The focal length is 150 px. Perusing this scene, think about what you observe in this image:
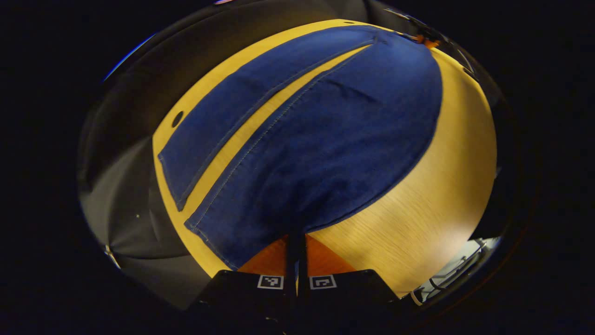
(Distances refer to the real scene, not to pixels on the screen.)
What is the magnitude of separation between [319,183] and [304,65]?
207 mm

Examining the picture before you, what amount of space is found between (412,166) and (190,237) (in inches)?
12.75

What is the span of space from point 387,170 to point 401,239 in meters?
0.08

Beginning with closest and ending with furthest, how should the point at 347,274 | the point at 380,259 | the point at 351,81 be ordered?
the point at 347,274, the point at 380,259, the point at 351,81

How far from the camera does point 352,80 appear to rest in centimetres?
15.1

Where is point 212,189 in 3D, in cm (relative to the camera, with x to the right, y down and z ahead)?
(-11.3, 2.9, 17.5)

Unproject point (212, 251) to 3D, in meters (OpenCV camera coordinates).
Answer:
(-0.121, 0.129, 0.156)

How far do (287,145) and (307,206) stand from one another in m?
0.07

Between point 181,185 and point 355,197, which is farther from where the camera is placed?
point 181,185

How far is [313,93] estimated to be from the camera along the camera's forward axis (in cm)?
16.3

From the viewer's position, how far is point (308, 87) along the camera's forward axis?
6.58 inches

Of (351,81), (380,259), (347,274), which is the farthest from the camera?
(351,81)

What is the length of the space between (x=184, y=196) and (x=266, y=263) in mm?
198

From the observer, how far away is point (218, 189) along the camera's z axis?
0.17 m

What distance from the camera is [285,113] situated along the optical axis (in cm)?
16.7

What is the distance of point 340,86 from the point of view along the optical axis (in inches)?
6.03

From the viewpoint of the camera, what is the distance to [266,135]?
0.548ft

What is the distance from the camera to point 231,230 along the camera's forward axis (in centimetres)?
15.3

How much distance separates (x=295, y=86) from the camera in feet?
0.58

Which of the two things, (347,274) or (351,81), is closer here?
(347,274)

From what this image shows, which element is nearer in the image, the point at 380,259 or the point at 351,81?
the point at 380,259

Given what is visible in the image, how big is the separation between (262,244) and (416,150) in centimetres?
20.2

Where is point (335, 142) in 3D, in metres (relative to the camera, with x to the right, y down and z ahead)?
(0.039, -0.032, 0.143)
